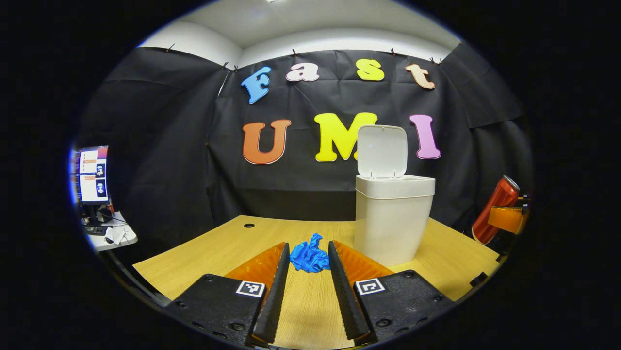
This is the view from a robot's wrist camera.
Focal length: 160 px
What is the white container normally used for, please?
Holding rubbish
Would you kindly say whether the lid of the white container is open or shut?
Open
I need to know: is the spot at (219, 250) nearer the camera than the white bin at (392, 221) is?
nope
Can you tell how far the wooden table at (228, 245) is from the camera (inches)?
17.8
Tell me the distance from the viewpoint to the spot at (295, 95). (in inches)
32.0
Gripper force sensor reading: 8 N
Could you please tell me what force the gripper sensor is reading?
The gripper force sensor is reading 8 N.
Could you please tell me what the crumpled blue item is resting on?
The wooden table
